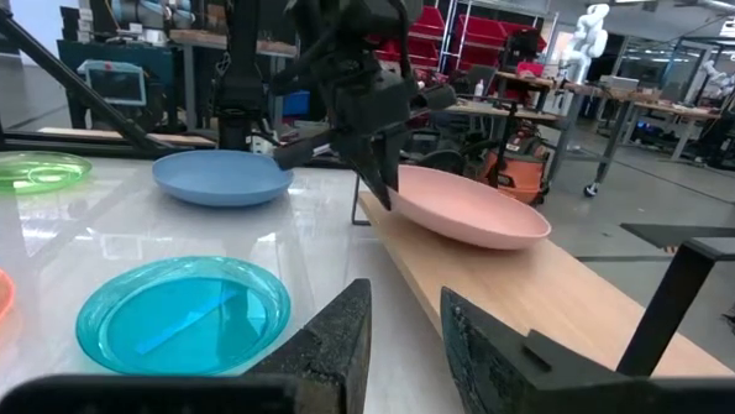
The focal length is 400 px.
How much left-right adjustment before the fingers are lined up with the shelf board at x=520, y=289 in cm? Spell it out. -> right thirteen centimetres
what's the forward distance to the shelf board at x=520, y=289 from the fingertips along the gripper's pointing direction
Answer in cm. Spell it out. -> twenty-one centimetres
